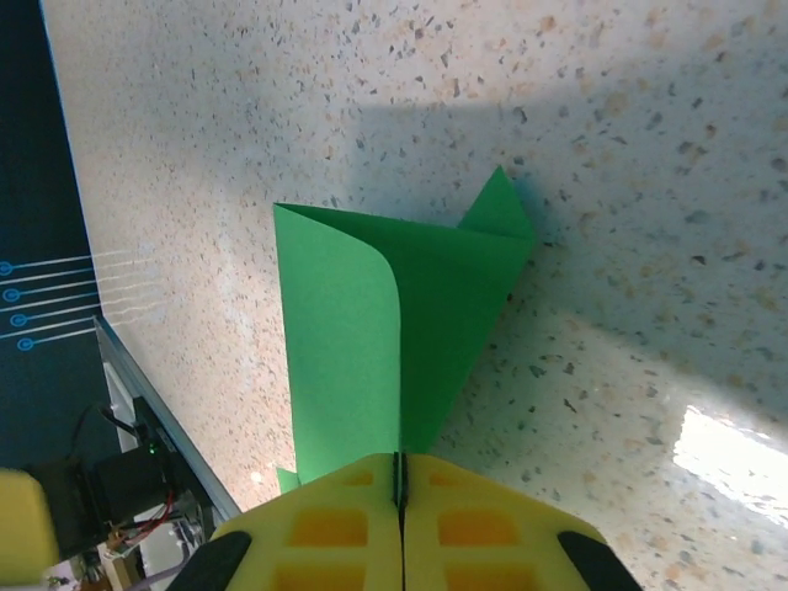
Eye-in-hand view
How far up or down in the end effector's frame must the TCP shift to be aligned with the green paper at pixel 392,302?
up 0.026 m
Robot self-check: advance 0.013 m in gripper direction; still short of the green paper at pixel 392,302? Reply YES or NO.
YES
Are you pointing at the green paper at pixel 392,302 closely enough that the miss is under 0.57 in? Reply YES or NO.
NO
